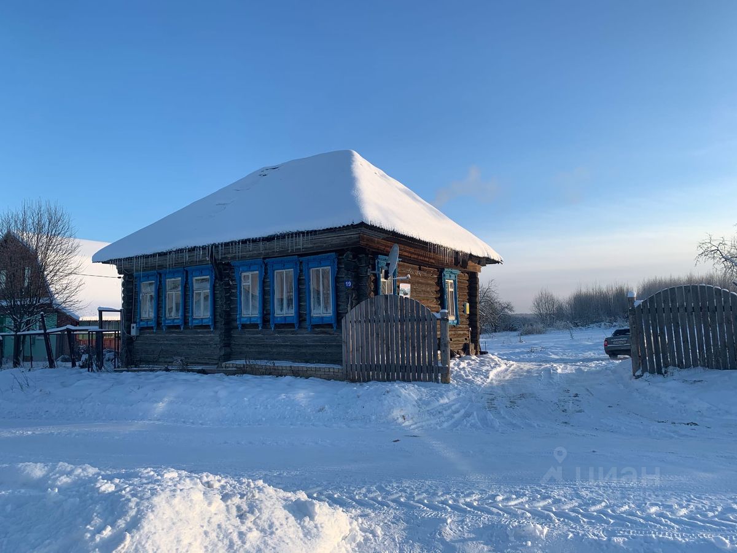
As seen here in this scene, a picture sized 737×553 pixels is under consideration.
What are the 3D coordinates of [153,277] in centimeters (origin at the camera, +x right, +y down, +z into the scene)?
(-697, 3, 1634)

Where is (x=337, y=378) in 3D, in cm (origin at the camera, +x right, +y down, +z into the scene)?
(-71, 233, 1155)

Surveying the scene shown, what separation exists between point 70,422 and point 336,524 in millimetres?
7952

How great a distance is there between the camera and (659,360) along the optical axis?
33.3 feet

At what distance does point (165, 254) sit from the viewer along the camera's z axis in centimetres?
1536

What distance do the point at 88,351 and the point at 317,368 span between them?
8.24 m

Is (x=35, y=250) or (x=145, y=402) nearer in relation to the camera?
(x=145, y=402)

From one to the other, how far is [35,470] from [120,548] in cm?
210

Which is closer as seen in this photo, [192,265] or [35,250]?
[192,265]

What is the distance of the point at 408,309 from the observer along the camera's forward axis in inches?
428

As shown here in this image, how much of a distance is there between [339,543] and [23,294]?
25277mm

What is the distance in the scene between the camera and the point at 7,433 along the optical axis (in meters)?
8.50

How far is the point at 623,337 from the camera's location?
19.5 meters

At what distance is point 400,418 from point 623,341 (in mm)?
14223

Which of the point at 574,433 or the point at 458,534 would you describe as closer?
the point at 458,534

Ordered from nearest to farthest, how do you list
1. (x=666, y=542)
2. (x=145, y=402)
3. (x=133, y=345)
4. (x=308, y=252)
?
(x=666, y=542), (x=145, y=402), (x=308, y=252), (x=133, y=345)

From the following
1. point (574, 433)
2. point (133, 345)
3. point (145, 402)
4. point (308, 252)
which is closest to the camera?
point (574, 433)

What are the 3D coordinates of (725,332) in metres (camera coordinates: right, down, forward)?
(6.70, 1.04, 9.45)

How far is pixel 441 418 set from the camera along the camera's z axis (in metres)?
8.59

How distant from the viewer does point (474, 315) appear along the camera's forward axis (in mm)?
18203

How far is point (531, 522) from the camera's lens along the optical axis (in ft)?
13.1

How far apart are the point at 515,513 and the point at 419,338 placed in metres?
6.61

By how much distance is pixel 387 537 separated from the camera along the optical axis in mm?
3881
